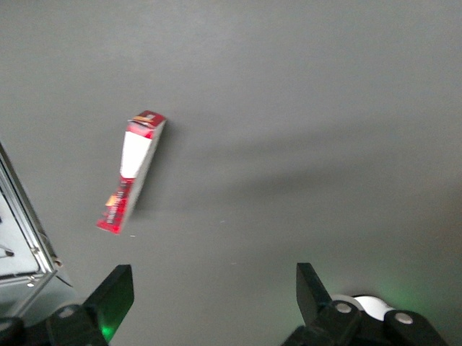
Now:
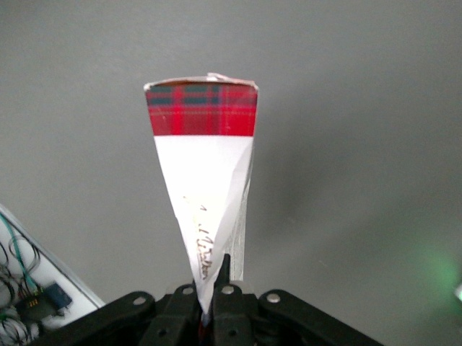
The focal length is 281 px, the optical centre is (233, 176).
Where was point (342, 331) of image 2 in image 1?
on the gripper
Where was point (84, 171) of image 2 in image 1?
[74, 122]
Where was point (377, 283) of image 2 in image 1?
[268, 296]
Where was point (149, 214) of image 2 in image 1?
[113, 176]
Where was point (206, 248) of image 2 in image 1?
moved
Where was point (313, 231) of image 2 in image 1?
[236, 239]
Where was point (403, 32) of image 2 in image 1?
[350, 123]
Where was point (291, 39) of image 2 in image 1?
[272, 93]
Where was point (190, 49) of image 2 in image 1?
[196, 68]
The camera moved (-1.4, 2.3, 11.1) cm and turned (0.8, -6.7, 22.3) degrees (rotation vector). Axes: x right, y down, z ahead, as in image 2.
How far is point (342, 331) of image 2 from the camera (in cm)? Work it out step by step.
Same point in image 1: it moves with the camera, so can't triangulate
Depth ≈ 8.9 cm
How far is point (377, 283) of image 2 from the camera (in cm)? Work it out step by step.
Same point in image 1: (268, 296)
Lens distortion: small
Without the rotation = (268, 296) rotated by (-0.8, 6.7, -22.3) degrees = (347, 275)
Shift in x = 347 - 377 = -30 px
Pixels from centre = 347 - 233 = 114 px
Depth = (focal length × move right - pixels from centre × move ahead) / shift = (281 × (-1.4) - 114 × 11.1) / (-30) = (-393.4 - 1265.4) / (-30) = -1658.8 / (-30) = 55.3 cm
